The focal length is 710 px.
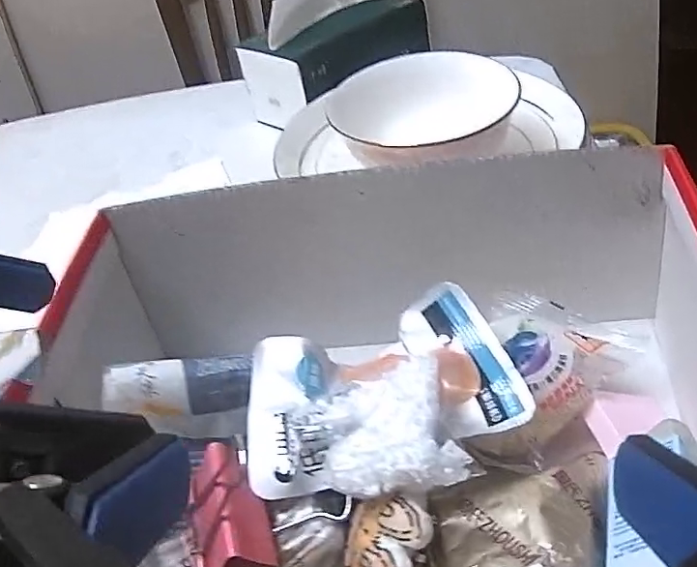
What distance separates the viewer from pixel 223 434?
305 mm

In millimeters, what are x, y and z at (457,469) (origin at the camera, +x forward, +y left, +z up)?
(252, -39, -67)

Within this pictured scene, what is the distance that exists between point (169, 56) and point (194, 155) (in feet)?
2.866

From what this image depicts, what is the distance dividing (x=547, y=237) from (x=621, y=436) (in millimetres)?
103

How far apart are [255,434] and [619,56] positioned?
125.0 centimetres

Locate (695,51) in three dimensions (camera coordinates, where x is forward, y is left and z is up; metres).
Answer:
(2.177, -1.178, 0.797)

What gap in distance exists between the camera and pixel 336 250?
351 millimetres

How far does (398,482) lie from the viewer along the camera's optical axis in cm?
25.6

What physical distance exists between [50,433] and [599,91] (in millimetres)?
1380

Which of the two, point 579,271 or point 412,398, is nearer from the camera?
point 412,398

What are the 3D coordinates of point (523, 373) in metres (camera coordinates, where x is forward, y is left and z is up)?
(0.295, -0.073, -0.038)

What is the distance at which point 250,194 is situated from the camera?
335mm

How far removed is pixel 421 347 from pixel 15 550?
240 millimetres

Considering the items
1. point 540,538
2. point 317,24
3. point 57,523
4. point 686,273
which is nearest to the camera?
point 57,523

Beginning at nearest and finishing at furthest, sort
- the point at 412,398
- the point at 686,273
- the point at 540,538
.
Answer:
the point at 540,538
the point at 412,398
the point at 686,273

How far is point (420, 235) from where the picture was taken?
0.342m

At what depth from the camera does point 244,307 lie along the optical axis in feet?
1.244

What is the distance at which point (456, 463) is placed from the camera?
0.825ft

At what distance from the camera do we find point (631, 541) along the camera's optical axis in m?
0.223

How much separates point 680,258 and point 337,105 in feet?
0.743

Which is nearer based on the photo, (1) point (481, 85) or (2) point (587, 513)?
(2) point (587, 513)

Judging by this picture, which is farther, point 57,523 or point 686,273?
point 686,273

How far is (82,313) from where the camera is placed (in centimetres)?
31.5
